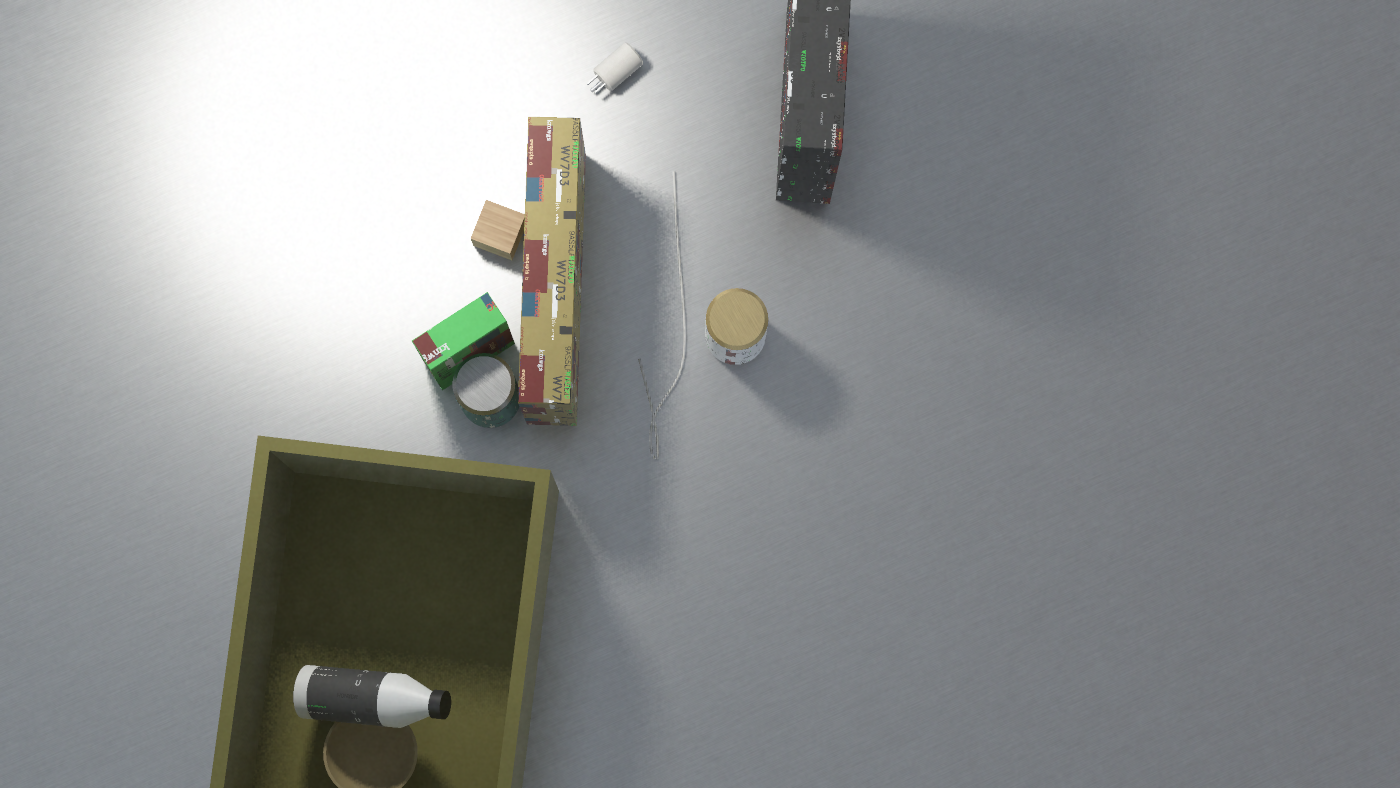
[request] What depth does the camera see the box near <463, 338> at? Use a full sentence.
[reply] The box near <463, 338> appears at a camera distance of 3.39 meters.
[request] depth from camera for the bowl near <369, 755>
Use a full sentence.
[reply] The image puts the bowl near <369, 755> at a depth of 3.47 meters.
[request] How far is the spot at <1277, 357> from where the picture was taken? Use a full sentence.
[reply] Relative to the camera, the spot at <1277, 357> sits at a depth of 3.56 meters.
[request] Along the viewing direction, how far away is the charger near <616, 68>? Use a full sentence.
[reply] Measured from the camera, the charger near <616, 68> is 3.56 meters away.
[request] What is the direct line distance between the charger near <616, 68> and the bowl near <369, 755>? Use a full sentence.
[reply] Taking depth into account, the charger near <616, 68> and the bowl near <369, 755> are 0.79 meters apart.
